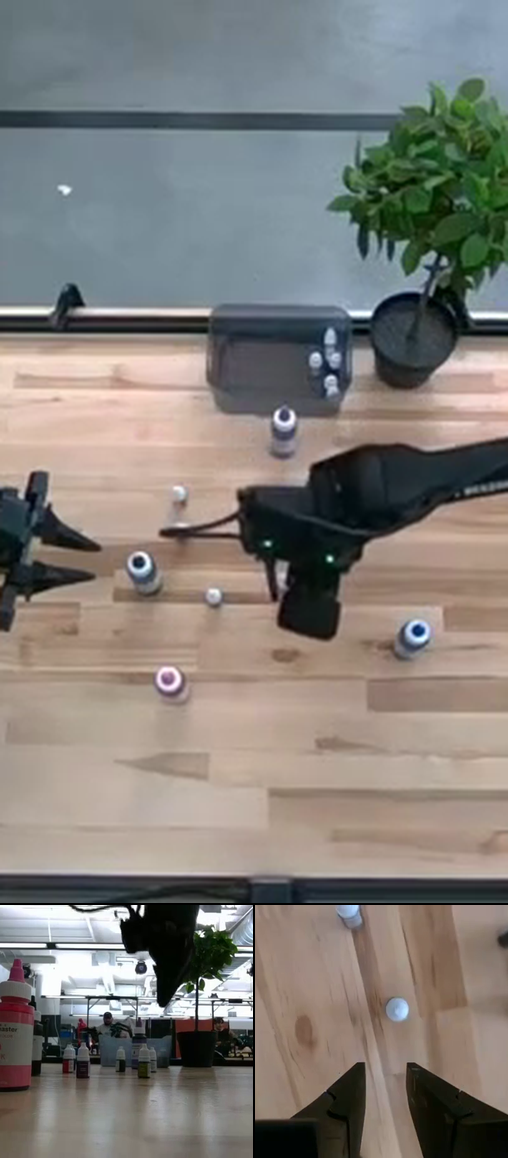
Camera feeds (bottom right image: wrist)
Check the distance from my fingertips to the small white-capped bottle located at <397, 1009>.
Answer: 6.9 centimeters.
